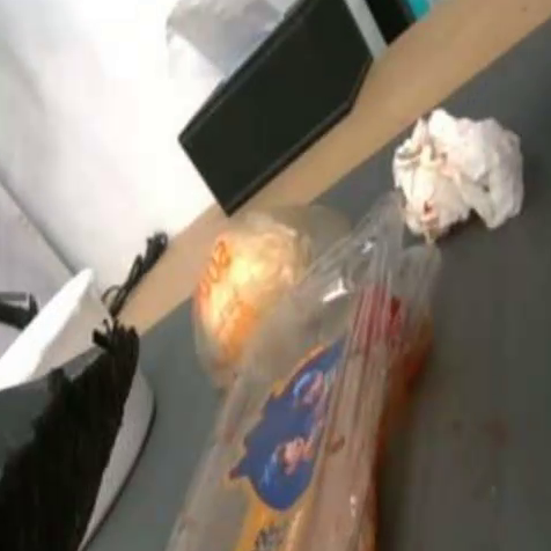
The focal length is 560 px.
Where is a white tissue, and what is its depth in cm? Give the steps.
Location: (460, 166)
Opposite edges: (393, 181), (522, 158)
Size in pixels = √((522 − 393)² + (181 − 158)²) = 131 px
Physical size ≈ 6.5 cm
Depth = focal length × physical size / size in pixels = 560 × 6.5 / 131 = 27.8 cm
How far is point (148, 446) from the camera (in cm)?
41.6
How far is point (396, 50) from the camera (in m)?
0.626
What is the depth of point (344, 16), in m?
0.648
